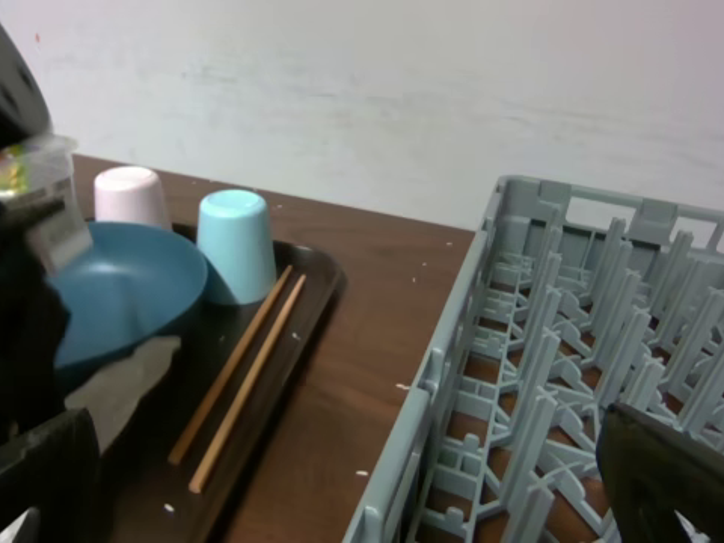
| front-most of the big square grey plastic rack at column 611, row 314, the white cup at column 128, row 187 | The big square grey plastic rack |
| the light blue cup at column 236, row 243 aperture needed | 6.0 centimeters |
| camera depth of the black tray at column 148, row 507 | 25.9 centimeters |
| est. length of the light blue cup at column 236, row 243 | 10.0 centimeters |
